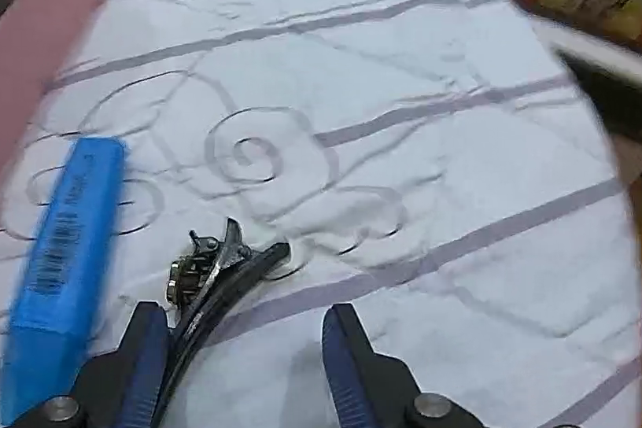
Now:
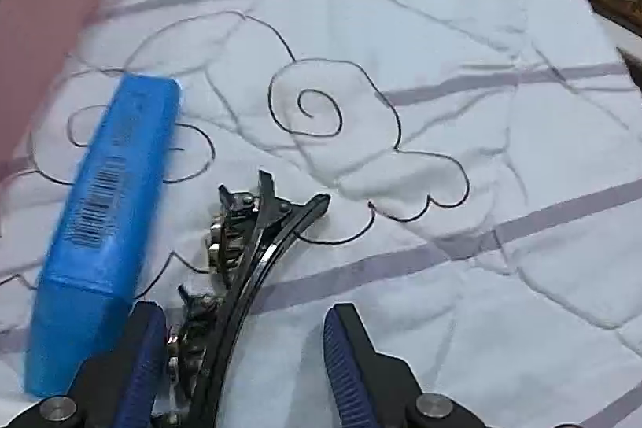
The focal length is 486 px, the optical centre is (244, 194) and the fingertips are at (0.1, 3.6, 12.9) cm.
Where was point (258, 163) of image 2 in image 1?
[200, 211]
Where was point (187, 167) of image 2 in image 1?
[136, 219]
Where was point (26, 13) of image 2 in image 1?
out of view
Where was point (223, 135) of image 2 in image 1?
[169, 187]
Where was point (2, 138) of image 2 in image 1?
out of view
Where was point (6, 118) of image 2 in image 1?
out of view
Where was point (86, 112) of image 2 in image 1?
[45, 173]
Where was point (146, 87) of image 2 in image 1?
[95, 149]
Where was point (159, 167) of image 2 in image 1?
[109, 220]
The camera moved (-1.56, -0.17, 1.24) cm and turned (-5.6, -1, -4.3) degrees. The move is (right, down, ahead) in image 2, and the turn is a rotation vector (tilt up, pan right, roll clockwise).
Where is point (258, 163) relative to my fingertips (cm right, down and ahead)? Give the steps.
In image 1: (200, 211)
Lens distortion: small
Corrected for the turn = (200, 211) rotated by (5.6, 1, 4.3) degrees = (209, 160)
Parallax in x = 209 - 258 = -49 px
Pixels from centre = 209 - 244 = -35 px
Depth = (focal length · move right - pixels from centre · move ahead) / parallax = (486 · (-1.56) - (-35) · 1.24) / (-49) = (-758.16 - (-43.4)) / (-49) = -714.76 / (-49) = 14.6 cm
Right of the camera = (x - centre x) · depth / focal length = (258 - 244) · 14.6 / 486 = 0.4 cm
Down from the camera = (y - centre y) · depth / focal length = (163 - 194) · 14.6 / 486 = -0.9 cm
Offset = (right, down, depth) - fingertips = (0.4, -0.9, 14.6) - (0.1, 3.6, 12.9) = (0.3, -4.5, 1.7) cm
Would closing now pinch that exact spot? no
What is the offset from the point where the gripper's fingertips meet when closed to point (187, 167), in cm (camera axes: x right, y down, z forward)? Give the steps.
In image 1: (136, 219)
Lens distortion: small
Corrected for the turn = (136, 219) rotated by (5.6, 1, 4.3) degrees = (145, 164)
Parallax in x = 145 - 187 = -42 px
Pixels from centre = 145 - 244 = -99 px
Depth = (focal length · move right - pixels from centre · move ahead) / parallax = (486 · (-1.56) - (-99) · 1.24) / (-42) = (-758.16 - (-122.76)) / (-42) = -635.4 / (-42) = 15.1 cm
Right of the camera = (x - centre x) · depth / focal length = (187 - 244) · 15.1 / 486 = -1.8 cm
Down from the camera = (y - centre y) · depth / focal length = (167 - 194) · 15.1 / 486 = -0.8 cm
Offset = (right, down, depth) - fingertips = (-1.8, -0.8, 15.1) - (0.1, 3.6, 12.9) = (-1.9, -4.4, 2.2) cm
Would closing now pinch that exact spot? no
